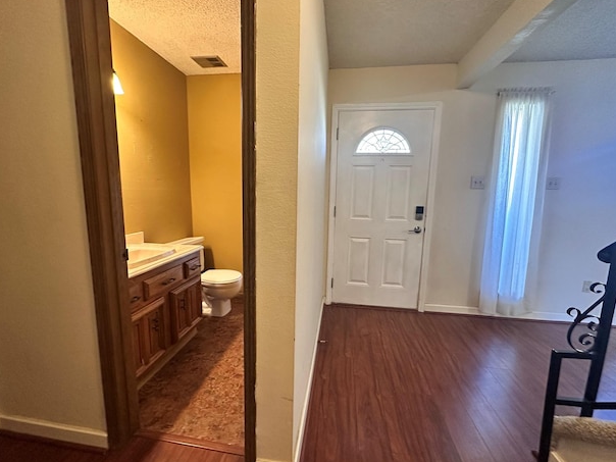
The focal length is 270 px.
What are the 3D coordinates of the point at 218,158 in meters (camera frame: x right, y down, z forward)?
(-1.01, -0.82, 3.05)

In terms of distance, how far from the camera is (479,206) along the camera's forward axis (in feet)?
9.08

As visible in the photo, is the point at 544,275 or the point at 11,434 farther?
the point at 544,275

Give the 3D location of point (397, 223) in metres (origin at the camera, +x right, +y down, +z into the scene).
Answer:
(0.93, -0.08, 2.87)

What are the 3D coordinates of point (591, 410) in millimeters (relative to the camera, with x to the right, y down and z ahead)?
(1247, 791, 1221)

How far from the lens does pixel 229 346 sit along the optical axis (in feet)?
7.19

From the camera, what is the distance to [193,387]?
5.65 feet

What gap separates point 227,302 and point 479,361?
2248 millimetres

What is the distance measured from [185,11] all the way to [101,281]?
1.95 meters

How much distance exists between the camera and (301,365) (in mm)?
1311

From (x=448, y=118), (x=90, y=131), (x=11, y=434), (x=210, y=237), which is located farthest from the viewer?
(x=210, y=237)

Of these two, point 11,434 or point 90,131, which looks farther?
point 11,434

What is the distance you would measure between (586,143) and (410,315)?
7.59ft

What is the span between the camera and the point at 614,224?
264 centimetres

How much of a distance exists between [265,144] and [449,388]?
1.90 m

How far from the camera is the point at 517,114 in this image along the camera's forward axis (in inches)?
99.7

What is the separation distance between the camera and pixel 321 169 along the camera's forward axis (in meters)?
2.16

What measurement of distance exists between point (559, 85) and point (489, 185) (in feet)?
3.49

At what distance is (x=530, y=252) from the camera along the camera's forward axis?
8.88ft

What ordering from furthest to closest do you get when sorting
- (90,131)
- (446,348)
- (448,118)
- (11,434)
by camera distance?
(448,118) → (446,348) → (11,434) → (90,131)

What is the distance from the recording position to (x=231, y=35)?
86.4 inches

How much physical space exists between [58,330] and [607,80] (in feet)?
14.6

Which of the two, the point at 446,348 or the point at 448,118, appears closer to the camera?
the point at 446,348
